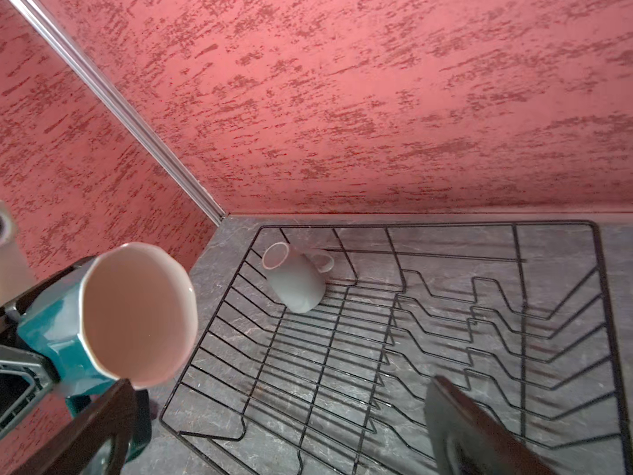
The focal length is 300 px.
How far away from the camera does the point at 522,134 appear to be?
0.41m

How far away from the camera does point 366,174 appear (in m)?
0.56

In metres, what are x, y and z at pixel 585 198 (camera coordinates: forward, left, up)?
(0.450, -0.353, 0.050)

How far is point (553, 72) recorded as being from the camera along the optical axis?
34.4 centimetres

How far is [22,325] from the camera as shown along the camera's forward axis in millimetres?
164

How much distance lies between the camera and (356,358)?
1.515 ft

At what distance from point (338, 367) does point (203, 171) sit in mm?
586

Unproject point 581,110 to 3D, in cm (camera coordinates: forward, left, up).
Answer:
(36.5, -28.5, 13.1)

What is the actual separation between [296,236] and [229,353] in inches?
10.64

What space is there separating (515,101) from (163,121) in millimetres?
683

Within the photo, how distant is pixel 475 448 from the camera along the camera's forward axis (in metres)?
0.08

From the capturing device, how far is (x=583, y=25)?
307mm

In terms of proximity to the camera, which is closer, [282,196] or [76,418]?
[76,418]

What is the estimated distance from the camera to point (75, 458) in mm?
65

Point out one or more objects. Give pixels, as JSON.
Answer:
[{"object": "dish rack", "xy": [598, 261]}]

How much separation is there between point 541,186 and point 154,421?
0.74 meters

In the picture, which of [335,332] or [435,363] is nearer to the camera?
[435,363]

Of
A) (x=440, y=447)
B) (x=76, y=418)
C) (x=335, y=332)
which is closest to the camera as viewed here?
(x=76, y=418)
